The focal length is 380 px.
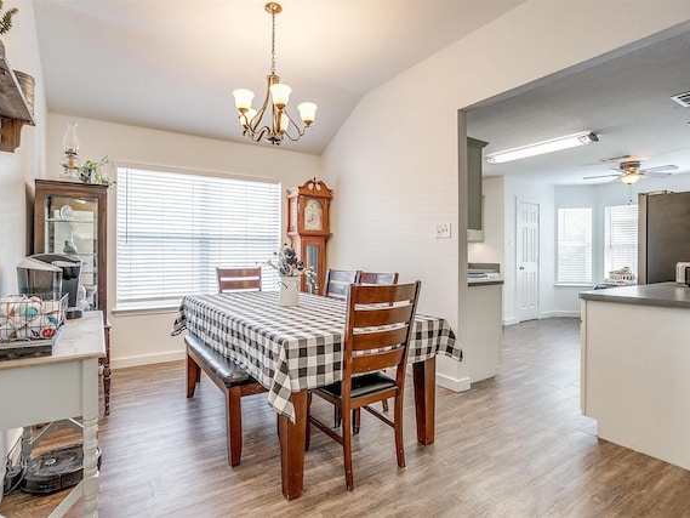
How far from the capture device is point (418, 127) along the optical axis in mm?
3494

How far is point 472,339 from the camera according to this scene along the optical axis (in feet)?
10.9

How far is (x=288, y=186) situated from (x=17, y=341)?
3681 millimetres

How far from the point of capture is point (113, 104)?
3.54 m

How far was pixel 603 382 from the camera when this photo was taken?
95.1 inches

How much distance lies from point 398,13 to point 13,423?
3.14 meters

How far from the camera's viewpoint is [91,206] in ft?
9.86

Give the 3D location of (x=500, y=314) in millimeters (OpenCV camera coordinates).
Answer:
(1422, 511, 3538)

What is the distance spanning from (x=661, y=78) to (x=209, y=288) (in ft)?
14.9

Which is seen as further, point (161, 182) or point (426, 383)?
point (161, 182)

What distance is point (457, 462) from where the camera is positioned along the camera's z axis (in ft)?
6.83

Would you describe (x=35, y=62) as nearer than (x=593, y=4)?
No

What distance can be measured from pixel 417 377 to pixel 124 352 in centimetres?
302

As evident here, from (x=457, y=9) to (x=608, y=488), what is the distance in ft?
9.93

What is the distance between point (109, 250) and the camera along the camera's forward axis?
148 inches

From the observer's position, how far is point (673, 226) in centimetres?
351

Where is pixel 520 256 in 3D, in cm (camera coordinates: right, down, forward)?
(301, -4, 661)

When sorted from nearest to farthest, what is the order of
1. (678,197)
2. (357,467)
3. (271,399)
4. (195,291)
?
(271,399) < (357,467) < (678,197) < (195,291)

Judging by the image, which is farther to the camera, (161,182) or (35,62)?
(161,182)

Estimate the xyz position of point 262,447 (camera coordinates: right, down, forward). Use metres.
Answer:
(-0.48, 1.10, 2.24)

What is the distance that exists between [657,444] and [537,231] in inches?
208

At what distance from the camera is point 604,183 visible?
6.89m

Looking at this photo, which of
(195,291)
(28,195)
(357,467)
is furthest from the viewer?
(195,291)
